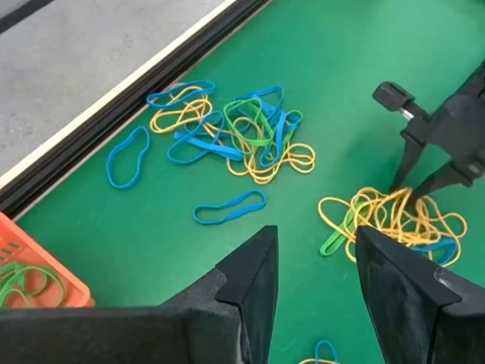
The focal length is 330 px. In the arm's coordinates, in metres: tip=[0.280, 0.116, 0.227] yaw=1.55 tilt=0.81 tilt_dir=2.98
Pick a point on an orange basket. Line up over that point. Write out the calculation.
Orange basket: pixel (11, 278)
Spot straight below the gripper: (264, 307)
Error right in the image ≈ -0.224 m
Error up in the image ≈ 0.019 m
Image right, in the arm's axes = (cos(yaw), sin(yaw)) = (cos(1.55), sin(1.55)) = (0.021, 1.000)
Image up, in the arm's axes = (-sin(yaw), cos(yaw)) = (-1.000, 0.021)
Move = error right × image right + error up × image up = -0.224 × (0.021, 1.000) + 0.019 × (-1.000, 0.021) = (-0.024, -0.224) m
New position = tip + move = (0.280, 0.116) + (-0.024, -0.224) = (0.256, -0.108) m
Distance to move = √((-0.024)² + (-0.224)²) = 0.225 m
Lined up before moving (within 0.02 m)? 0.225 ≥ 0.02, so no
